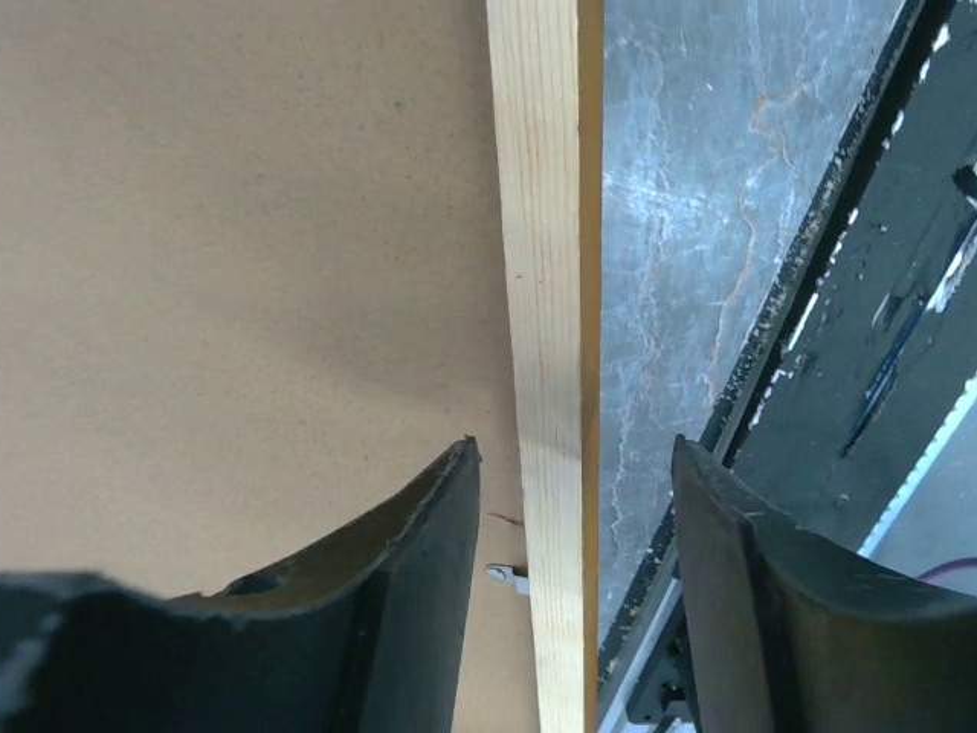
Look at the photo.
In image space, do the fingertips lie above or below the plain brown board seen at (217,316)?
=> below
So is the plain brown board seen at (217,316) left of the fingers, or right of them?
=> left
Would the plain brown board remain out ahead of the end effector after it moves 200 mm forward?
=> no
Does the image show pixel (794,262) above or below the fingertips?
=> above
